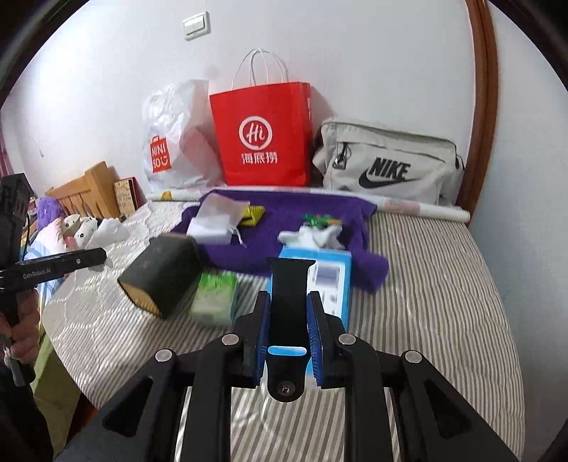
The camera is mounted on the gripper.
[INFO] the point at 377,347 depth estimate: 222 mm
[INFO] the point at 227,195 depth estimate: 498 mm
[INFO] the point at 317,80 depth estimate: 450 mm
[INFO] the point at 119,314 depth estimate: 266 mm
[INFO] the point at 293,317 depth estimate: 116 mm
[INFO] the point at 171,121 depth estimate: 452 mm
